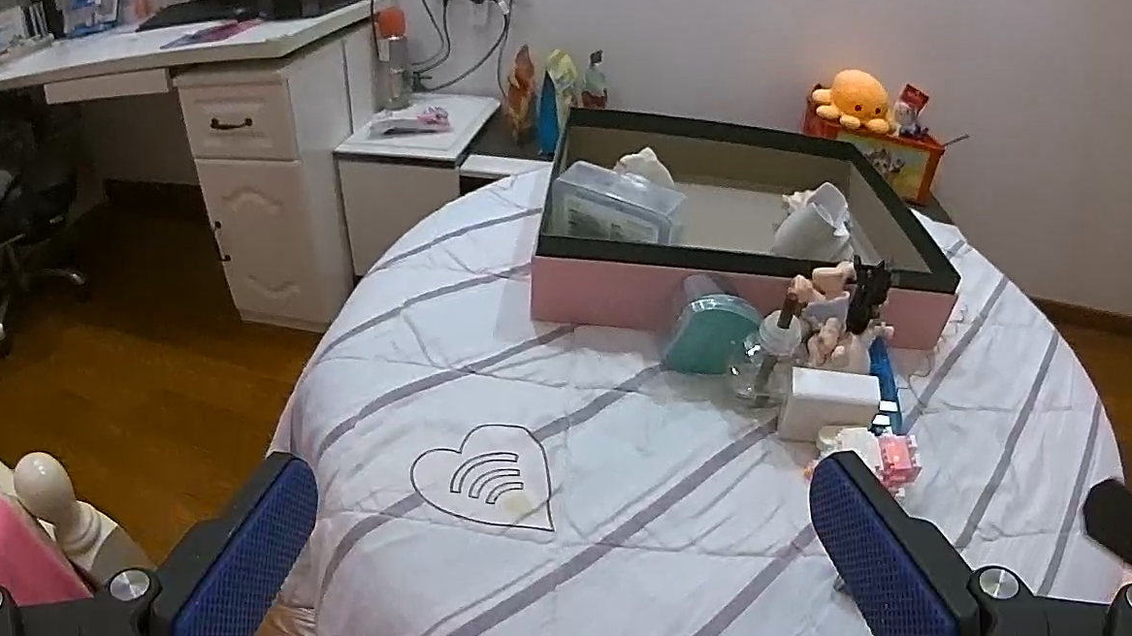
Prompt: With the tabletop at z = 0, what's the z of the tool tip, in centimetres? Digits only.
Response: 12.9

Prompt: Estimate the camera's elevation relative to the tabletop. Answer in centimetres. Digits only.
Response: 23.4

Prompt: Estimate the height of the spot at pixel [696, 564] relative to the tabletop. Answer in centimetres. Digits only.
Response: 0.0

